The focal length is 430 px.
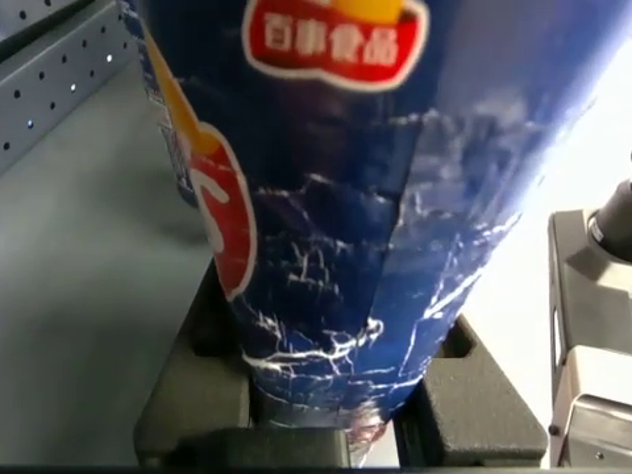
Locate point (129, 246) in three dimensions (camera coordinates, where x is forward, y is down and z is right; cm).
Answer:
(25.6, 0.6, -11.5)

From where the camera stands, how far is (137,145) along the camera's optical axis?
31.1 cm

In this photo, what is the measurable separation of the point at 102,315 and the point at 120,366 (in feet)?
0.11

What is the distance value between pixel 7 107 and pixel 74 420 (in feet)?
0.70

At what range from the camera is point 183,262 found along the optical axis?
0.25 meters

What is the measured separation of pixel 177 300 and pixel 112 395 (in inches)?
2.31

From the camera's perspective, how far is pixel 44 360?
206mm

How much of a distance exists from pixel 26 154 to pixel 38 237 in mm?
81

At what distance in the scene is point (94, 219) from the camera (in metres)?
0.27

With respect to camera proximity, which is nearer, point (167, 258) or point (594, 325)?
point (167, 258)

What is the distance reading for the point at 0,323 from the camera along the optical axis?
0.21 meters

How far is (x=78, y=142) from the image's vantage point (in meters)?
0.31

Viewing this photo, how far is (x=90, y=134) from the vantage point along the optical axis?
1.027ft

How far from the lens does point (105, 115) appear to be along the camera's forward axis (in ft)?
1.08

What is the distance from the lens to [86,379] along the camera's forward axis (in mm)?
203

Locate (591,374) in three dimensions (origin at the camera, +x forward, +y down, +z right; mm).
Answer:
(363, 112, 223)

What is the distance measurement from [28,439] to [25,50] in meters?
0.26

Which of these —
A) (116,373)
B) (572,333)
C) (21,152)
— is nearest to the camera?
(116,373)

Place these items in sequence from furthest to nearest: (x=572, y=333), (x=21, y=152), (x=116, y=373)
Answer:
(x=572, y=333) → (x=21, y=152) → (x=116, y=373)

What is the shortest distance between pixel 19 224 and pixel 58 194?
3.2 cm

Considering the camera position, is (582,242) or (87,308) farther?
(582,242)

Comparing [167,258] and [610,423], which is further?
[610,423]

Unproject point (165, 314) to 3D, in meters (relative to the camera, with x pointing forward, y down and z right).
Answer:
(0.230, 0.043, -0.083)
